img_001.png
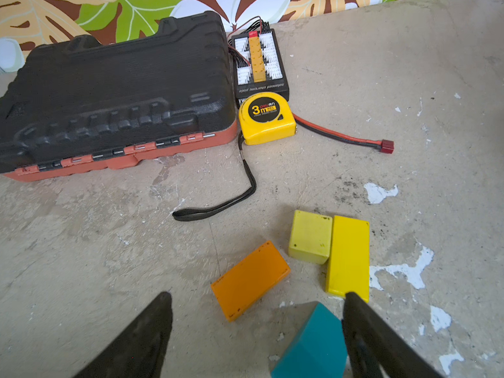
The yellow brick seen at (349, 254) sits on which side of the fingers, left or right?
Right.

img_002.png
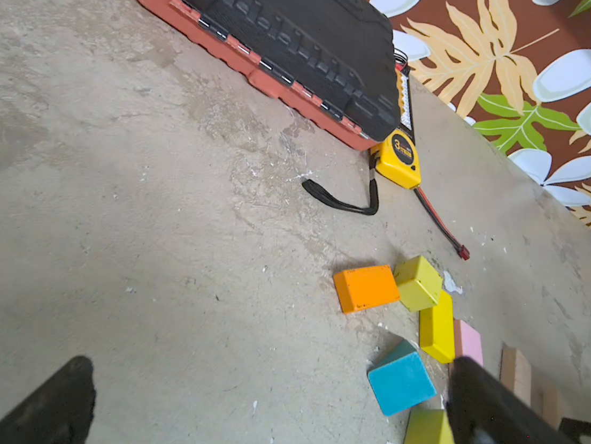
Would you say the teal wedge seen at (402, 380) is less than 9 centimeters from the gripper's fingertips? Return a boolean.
False

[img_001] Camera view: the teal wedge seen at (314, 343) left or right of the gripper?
Right.

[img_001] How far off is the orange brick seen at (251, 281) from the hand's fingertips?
Around 7.6 centimeters.

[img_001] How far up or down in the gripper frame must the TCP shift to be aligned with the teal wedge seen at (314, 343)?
5.9 centimeters down.

